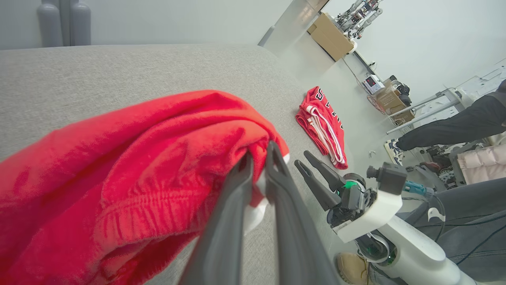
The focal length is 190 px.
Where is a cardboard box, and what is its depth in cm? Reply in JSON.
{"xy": [325, 34], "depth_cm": 247.8}
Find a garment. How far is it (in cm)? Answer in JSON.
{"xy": [317, 118], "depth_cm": 45.3}
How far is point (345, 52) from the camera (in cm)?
252.4
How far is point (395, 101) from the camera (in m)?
2.68
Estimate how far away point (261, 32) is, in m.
1.10
